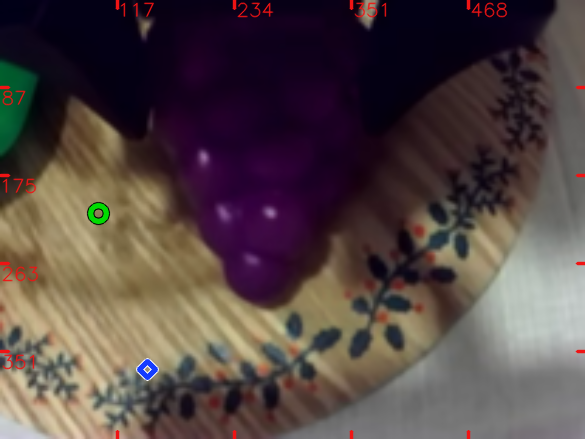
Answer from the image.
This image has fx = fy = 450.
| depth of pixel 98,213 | 0.153 meters. |
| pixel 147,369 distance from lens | 0.132 meters. |
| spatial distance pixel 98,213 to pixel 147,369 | 0.059 meters. |
